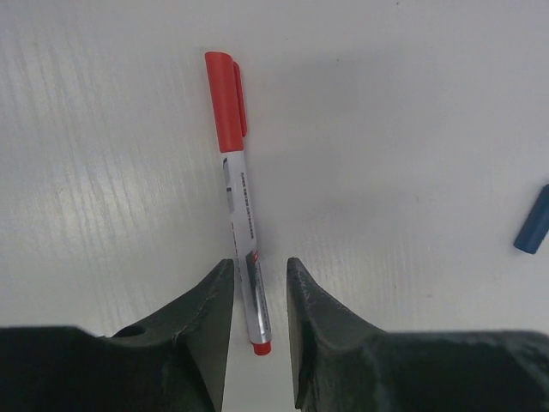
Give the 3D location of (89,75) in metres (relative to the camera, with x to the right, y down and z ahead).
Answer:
(-0.079, -0.055, 0.137)

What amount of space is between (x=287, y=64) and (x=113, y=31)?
7.5cm

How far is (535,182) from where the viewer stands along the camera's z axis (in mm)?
192

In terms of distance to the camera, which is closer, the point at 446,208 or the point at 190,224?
the point at 190,224

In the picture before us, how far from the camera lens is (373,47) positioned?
16.1 centimetres

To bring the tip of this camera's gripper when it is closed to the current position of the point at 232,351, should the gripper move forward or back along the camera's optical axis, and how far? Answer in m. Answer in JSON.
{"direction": "forward", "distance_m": 0.020}

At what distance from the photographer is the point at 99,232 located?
14.7cm

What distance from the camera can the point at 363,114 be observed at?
16.5cm

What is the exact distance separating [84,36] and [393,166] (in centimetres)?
15.2

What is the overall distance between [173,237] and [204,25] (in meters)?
0.095

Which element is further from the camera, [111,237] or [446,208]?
[446,208]

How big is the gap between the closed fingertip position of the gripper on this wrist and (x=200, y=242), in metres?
0.031

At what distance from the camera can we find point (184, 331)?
0.235ft

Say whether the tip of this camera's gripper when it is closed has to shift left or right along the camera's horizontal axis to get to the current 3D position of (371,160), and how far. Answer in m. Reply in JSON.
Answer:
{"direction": "right", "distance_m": 0.055}

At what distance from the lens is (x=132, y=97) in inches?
5.59

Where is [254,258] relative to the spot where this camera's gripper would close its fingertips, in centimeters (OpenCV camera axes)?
(-0.3, -0.2, 0.9)

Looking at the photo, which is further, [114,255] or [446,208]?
[446,208]

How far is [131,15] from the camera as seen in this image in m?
0.138

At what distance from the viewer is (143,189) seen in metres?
0.148

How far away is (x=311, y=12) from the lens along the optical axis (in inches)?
6.01

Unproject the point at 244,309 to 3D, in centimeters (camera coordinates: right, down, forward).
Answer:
(-1.7, 4.9, 16.3)

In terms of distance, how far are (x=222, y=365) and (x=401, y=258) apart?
114 mm

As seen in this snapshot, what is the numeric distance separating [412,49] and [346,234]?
0.098 m

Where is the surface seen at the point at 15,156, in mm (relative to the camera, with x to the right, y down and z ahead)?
(-109, -22, 136)

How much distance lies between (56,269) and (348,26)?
17.4 cm
